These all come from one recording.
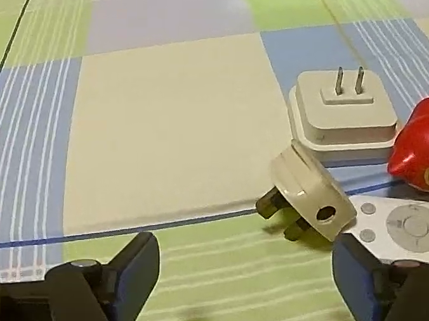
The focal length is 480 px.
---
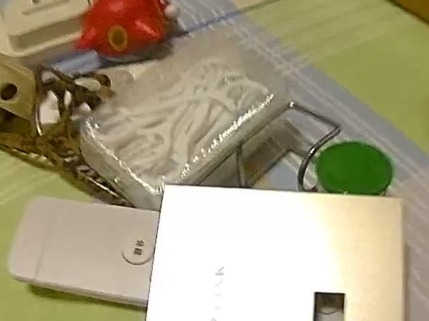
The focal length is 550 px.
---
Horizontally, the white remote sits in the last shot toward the left.
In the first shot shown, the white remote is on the right.
